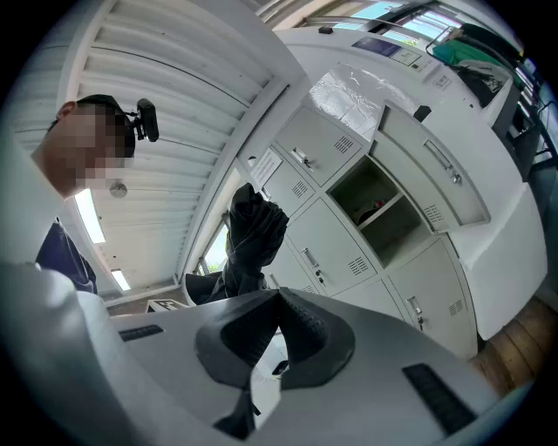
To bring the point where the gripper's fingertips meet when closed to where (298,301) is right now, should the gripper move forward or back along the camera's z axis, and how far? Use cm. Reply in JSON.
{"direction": "back", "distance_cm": 2.4}

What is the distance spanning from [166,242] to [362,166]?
340.7 centimetres

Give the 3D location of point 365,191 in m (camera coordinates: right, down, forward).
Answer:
(0.572, -0.207, 0.773)

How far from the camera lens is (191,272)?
3.46m

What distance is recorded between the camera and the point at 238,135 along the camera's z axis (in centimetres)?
139.0

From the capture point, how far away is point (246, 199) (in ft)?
0.57

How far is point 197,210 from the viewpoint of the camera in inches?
82.18

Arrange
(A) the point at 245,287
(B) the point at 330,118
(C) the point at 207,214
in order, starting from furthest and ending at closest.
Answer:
(C) the point at 207,214 → (B) the point at 330,118 → (A) the point at 245,287

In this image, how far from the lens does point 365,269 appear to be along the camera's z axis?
473 millimetres

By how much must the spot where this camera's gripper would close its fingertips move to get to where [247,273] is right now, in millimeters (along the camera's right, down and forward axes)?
(-37, 17, 65)

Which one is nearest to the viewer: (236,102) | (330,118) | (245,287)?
(245,287)

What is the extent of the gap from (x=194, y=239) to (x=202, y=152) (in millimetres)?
1858

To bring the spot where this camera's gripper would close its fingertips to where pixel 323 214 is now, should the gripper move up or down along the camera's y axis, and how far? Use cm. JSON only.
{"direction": "up", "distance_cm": 8.7}

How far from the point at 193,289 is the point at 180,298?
5048 millimetres

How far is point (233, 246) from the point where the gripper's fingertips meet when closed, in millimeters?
91

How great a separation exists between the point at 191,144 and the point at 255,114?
83.6 centimetres

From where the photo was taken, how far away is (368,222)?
0.50 m

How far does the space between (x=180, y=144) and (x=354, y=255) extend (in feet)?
6.25

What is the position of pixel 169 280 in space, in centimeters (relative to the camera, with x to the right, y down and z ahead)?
(-368.9, 194.0, 345.2)

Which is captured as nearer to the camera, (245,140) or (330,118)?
(330,118)

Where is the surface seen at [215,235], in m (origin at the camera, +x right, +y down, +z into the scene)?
(-1.327, 0.277, 2.578)

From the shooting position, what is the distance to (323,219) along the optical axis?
57.5 cm

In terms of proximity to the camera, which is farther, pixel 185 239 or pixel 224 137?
pixel 185 239

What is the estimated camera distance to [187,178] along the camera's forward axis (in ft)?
5.22

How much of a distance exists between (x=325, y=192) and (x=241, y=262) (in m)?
0.51

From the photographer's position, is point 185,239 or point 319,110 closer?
point 319,110

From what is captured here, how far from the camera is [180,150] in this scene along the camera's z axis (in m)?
1.23
